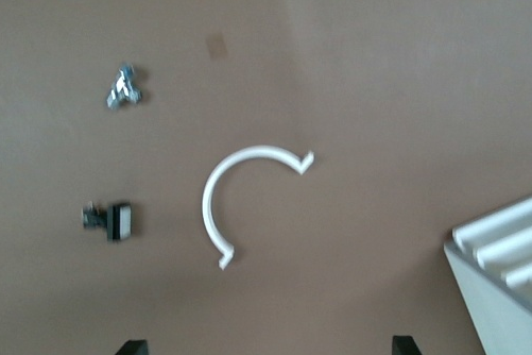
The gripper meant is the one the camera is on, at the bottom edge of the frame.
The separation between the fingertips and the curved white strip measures 415 mm.
